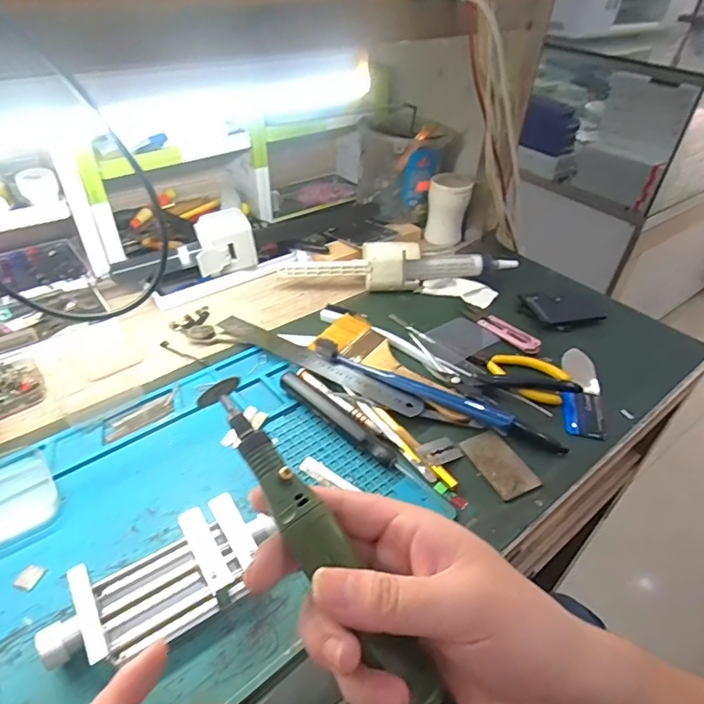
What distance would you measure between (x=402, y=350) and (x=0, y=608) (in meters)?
0.350

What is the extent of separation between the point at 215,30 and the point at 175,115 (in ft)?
0.339

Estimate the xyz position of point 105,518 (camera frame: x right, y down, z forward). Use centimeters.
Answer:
(-16.8, 11.4, 33.5)

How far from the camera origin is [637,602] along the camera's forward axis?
1689 mm

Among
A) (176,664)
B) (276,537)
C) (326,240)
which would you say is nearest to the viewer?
(276,537)

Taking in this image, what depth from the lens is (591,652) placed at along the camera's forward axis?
20.3cm

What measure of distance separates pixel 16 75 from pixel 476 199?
1.652 feet

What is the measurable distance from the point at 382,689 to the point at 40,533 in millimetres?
255

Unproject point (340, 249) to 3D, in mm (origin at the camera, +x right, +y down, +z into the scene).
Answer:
(-15, -127, 609)

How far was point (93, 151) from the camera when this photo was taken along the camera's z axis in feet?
1.600

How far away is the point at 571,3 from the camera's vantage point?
1.089 metres

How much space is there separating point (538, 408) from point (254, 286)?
335mm

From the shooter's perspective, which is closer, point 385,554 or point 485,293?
point 385,554

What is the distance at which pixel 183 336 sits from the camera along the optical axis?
494 millimetres

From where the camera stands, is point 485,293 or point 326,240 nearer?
point 485,293

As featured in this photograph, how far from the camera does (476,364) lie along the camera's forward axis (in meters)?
0.467

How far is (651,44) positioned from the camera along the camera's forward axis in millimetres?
1272

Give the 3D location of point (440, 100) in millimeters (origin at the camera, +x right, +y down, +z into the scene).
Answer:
(119, -338, 659)

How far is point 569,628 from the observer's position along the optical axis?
20.3 cm

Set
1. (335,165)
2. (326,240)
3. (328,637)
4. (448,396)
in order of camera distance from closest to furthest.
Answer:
1. (328,637)
2. (448,396)
3. (326,240)
4. (335,165)

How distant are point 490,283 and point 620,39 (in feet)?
3.871

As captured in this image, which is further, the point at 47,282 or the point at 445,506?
the point at 47,282

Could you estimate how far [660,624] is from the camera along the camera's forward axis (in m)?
1.657
